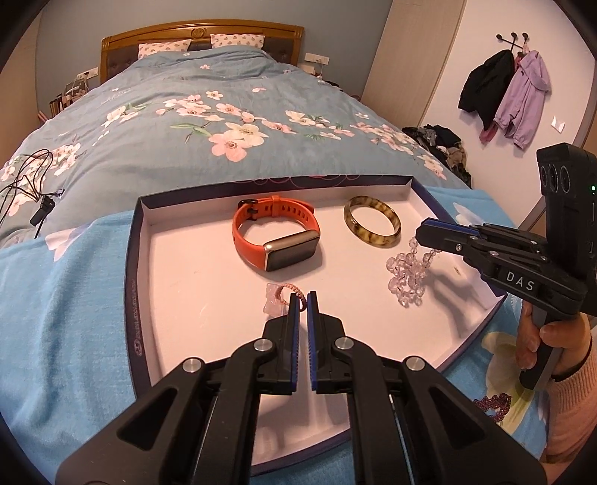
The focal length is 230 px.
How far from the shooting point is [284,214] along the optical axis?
0.197m

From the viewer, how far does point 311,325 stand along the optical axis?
0.094 meters

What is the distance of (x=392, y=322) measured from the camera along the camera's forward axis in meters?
0.155

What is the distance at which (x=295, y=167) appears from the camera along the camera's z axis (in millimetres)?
392

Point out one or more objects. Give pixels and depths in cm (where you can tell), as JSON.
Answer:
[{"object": "bed", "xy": [224, 112]}, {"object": "orange watch", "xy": [276, 233]}, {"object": "tortoiseshell bangle", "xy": [372, 221]}, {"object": "clear bead bracelet", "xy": [406, 274]}, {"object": "box lid", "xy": [139, 299], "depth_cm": 11.1}, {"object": "pink cord bracelet", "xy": [277, 297]}]

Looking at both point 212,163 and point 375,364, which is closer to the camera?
point 375,364

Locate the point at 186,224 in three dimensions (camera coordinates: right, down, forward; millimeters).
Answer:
(-93, -13, 171)

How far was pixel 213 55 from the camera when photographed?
114.7 cm

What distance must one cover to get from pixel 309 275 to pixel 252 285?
0.043m

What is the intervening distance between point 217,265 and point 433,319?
0.585 feet

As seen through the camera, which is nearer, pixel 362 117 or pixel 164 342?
pixel 164 342

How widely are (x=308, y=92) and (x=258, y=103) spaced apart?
403mm

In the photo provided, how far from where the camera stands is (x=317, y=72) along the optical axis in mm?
1845

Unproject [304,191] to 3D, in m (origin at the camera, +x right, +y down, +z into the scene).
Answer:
(0.003, -0.045, 0.207)

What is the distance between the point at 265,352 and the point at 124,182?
34.6 cm

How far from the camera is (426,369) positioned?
6.1cm

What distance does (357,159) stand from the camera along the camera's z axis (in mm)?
493

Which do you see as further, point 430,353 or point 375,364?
point 430,353
